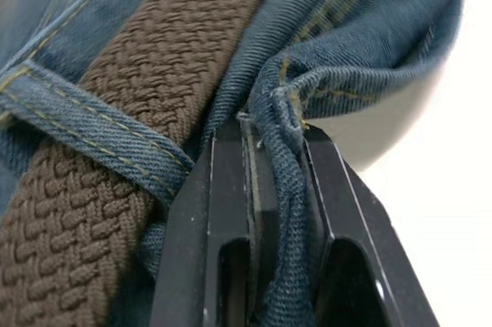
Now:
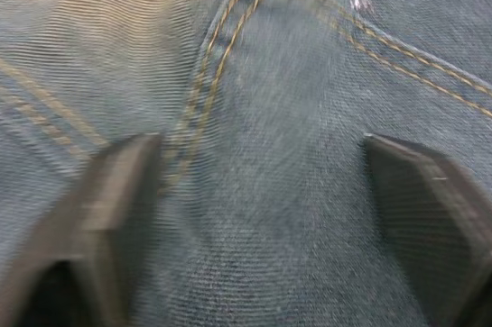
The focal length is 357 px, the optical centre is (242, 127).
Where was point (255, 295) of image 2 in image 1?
out of view
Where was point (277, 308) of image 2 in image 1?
out of view
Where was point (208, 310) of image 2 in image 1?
out of view
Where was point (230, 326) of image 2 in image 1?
out of view
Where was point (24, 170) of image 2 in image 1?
out of view
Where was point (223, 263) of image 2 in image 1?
out of view
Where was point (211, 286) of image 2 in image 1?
out of view
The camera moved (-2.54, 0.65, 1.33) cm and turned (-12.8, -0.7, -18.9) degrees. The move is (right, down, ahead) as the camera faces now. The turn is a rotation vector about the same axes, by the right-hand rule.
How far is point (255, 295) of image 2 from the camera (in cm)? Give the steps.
Match in image 1: out of view, so can't triangulate
Depth: about 8.4 cm
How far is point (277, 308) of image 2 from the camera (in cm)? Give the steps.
Match in image 1: out of view, so can't triangulate
Depth: about 8.4 cm
